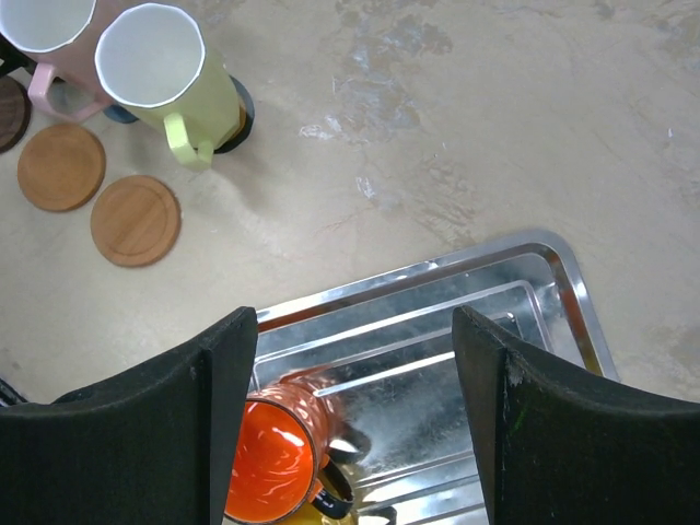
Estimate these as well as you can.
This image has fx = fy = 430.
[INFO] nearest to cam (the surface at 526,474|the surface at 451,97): the surface at 526,474
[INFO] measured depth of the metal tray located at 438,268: 0.39 metres
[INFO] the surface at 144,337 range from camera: 0.41 metres
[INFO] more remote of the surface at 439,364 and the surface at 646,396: the surface at 439,364
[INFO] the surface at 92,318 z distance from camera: 0.41 metres
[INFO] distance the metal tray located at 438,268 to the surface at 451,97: 0.17 metres
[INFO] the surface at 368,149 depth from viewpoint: 0.41 metres
